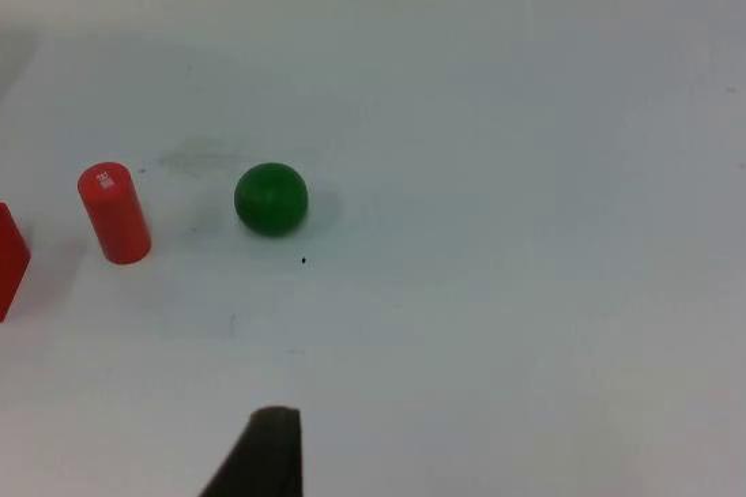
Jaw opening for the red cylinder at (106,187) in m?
0.028 metres
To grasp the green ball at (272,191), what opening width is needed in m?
0.043 metres
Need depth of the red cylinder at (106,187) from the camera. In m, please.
0.456 metres
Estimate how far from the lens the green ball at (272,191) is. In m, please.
0.487 metres
